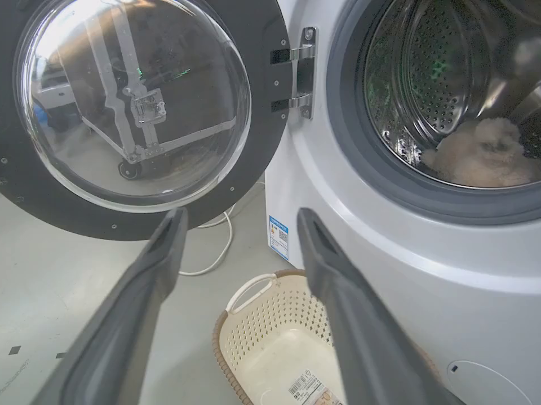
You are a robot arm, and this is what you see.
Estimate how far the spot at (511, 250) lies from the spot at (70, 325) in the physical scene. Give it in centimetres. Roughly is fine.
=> 84 cm.
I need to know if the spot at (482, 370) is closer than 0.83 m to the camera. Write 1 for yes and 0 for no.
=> 1
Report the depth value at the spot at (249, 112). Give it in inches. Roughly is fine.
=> 15 in.
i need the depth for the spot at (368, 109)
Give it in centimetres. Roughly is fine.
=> 48 cm.
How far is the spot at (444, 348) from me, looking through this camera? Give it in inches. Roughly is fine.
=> 18 in.
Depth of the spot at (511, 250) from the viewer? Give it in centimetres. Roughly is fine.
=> 35 cm.
